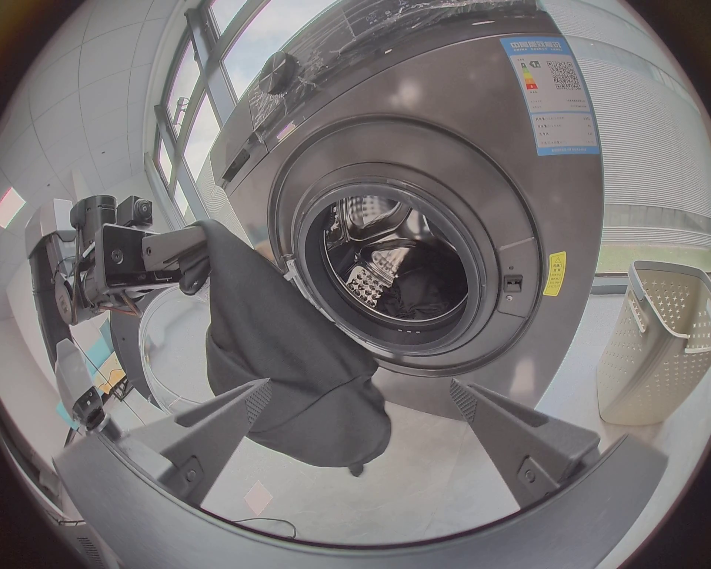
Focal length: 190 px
Going straight from the surface at 194,163 to the surface at 377,326 covers 105.9 inches.
The distance between the camera and the surface at 377,326 comes out to 17.1 inches.
Relative to the camera, the surface at 387,291 sits at a depth of 24.6 inches.
The range from the camera to the surface at 384,121 is 6.3 inches.
Of the pair the surface at 194,163 and the surface at 430,327, the one farther out is the surface at 194,163.
